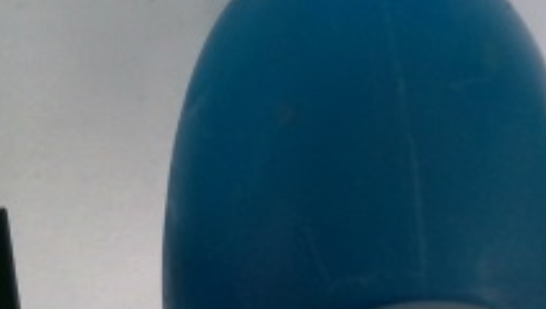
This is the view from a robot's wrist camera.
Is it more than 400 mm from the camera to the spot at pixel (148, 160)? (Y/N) N
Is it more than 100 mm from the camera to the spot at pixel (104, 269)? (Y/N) Y
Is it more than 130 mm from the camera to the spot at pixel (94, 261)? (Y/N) Y
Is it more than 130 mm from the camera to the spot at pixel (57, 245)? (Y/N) Y
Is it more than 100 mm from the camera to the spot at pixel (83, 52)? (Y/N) Y
